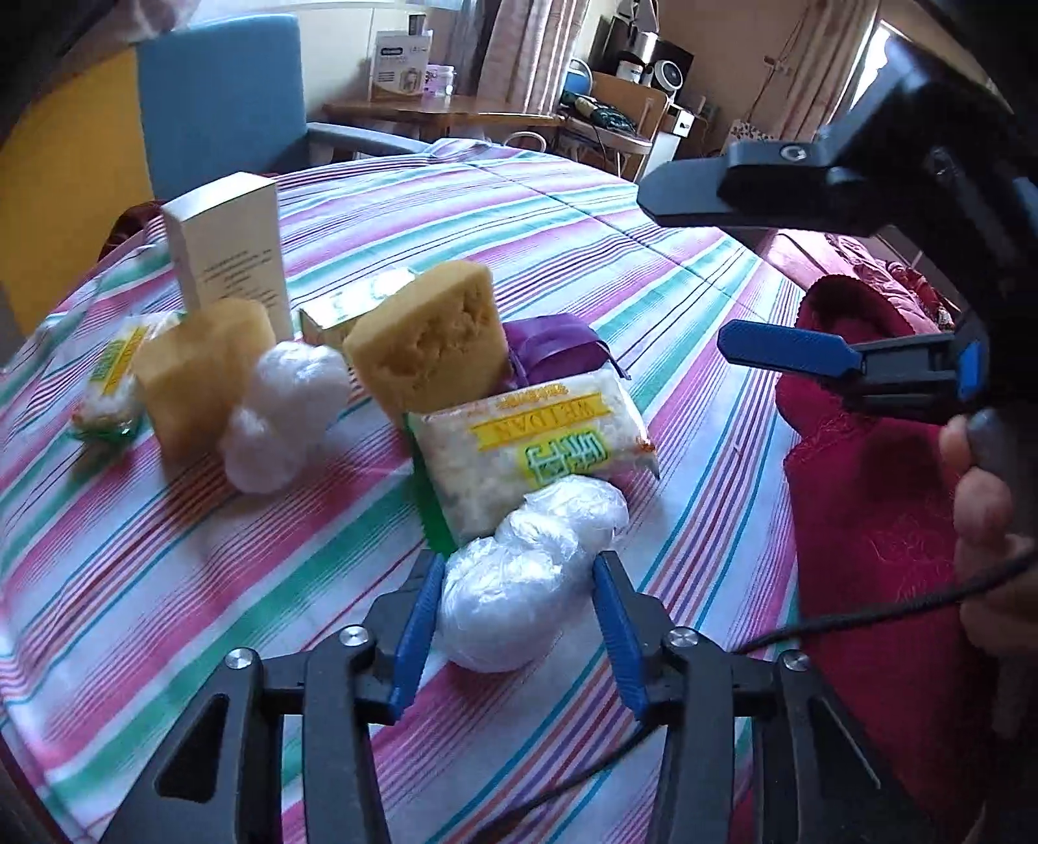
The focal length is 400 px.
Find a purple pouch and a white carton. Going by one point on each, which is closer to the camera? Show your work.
Purple pouch: pixel (553, 347), depth ≈ 19.3 cm
White carton: pixel (221, 230), depth ≈ 12.0 cm
Depths: 12.0 < 19.3
Closer: white carton
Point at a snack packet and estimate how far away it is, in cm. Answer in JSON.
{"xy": [488, 452], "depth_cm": 14.8}
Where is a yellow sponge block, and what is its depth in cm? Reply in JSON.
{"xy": [430, 350], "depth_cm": 16.4}
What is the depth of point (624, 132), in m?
1.254
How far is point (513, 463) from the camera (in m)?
0.148
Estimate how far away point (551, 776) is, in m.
0.107
